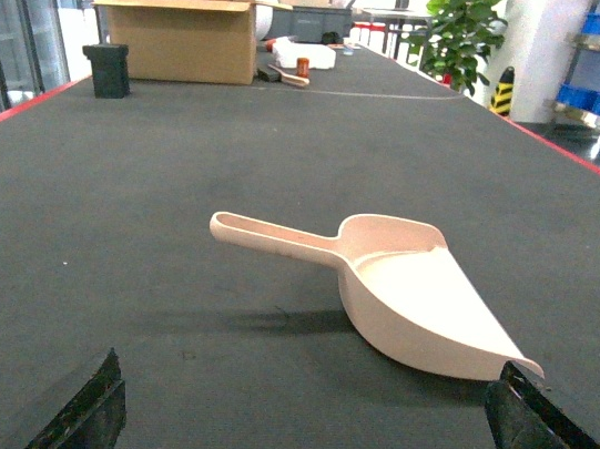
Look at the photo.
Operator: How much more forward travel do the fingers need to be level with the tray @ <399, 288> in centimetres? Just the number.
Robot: 32
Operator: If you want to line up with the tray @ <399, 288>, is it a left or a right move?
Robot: right
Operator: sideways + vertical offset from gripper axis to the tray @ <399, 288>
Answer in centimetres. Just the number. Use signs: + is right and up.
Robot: 12, -21
